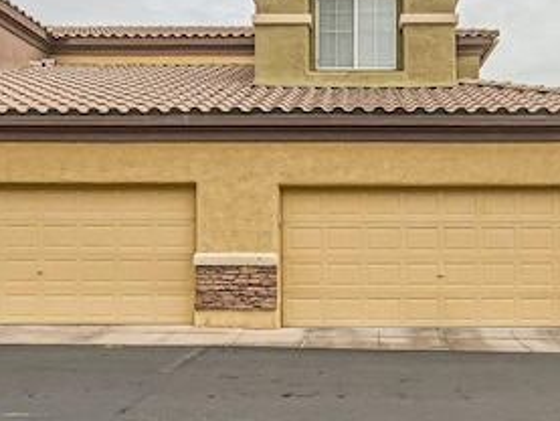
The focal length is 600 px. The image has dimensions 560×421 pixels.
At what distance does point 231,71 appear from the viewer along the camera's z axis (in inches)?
620

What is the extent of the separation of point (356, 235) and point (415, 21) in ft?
17.3

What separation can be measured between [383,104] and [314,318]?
4.20 metres

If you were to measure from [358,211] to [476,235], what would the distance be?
2.24m

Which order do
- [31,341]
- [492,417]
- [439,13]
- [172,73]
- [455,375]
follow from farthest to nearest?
[172,73] → [439,13] → [31,341] → [455,375] → [492,417]

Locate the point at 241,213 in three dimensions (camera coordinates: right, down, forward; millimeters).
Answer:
(-661, 71, 11202)

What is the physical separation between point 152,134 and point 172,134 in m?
0.37

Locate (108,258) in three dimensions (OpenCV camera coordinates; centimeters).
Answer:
(-318, 92, 1171)

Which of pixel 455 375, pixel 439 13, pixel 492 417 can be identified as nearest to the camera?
pixel 492 417

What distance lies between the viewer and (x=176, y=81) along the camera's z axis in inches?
577

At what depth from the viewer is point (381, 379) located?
24.6ft

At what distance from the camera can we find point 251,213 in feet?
36.7

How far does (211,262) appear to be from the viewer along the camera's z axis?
11154 millimetres

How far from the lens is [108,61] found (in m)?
19.5

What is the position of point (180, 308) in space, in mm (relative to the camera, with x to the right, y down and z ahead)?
(-1820, 1872, 11497)

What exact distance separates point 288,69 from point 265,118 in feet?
9.66

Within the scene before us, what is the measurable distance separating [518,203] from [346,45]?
5516 millimetres

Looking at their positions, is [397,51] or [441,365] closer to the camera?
[441,365]

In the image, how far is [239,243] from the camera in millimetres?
11186

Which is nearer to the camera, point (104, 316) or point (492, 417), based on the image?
point (492, 417)

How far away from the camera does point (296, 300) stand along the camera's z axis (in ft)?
36.7

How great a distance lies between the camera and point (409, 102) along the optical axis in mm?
11320
